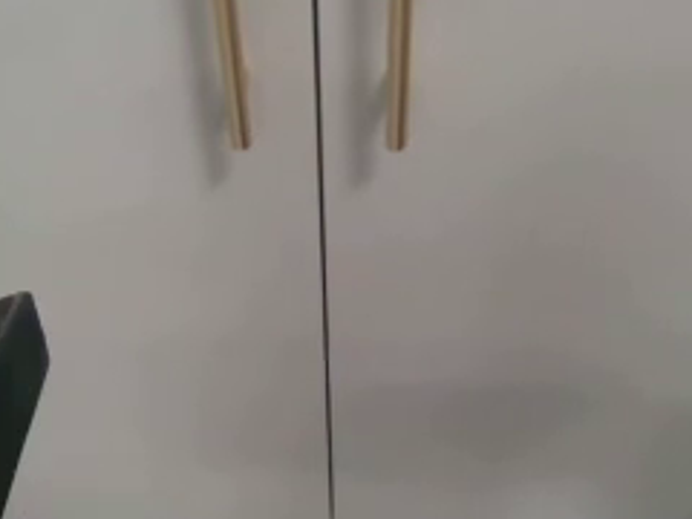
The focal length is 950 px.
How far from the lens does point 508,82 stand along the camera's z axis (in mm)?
482

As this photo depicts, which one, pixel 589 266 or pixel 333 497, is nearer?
pixel 589 266

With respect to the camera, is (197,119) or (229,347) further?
(229,347)

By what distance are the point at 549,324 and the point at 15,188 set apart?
0.34 m

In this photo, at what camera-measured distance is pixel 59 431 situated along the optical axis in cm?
66.7

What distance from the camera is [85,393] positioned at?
0.64 meters

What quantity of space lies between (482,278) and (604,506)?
303 mm

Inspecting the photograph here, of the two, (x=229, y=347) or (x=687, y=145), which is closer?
(x=687, y=145)

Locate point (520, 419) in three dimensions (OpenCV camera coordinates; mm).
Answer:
(126, 117, 683)

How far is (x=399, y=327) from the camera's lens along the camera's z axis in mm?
607

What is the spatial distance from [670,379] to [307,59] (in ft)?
1.18

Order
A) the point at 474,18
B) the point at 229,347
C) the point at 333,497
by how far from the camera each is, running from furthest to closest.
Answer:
1. the point at 333,497
2. the point at 229,347
3. the point at 474,18

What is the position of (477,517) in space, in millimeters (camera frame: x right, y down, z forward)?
(108, 217, 775)

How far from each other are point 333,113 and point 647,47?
157mm

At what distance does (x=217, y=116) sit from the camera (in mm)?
491

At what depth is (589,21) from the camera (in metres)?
0.46

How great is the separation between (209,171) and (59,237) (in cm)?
10.2

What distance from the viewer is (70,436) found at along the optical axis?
0.67 metres

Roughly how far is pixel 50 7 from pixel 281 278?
0.20 metres

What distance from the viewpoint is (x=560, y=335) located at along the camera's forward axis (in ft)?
2.03

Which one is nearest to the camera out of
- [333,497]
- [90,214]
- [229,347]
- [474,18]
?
[474,18]

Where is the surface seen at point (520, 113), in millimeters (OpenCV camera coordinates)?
(88, -74, 497)

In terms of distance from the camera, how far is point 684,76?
0.48m
